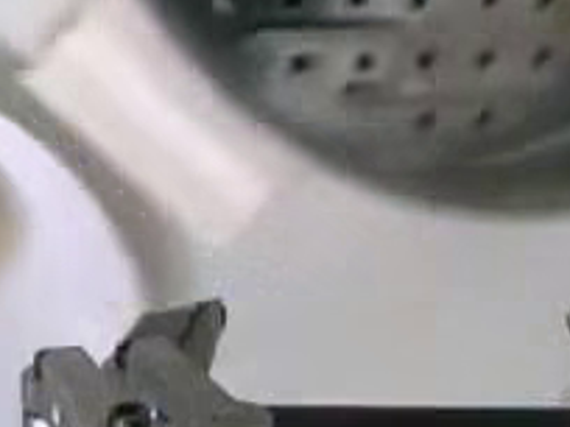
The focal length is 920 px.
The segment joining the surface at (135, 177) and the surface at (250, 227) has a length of 0.067 meters.
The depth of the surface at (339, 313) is 0.497 meters.
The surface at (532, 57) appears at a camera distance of 0.342 meters.
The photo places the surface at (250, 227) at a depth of 0.477 meters.
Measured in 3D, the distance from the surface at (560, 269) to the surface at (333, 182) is 0.146 meters.
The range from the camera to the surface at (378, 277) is 0.499 meters.
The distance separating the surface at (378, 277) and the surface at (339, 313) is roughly 0.028 meters.
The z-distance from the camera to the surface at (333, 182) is 0.487 meters.
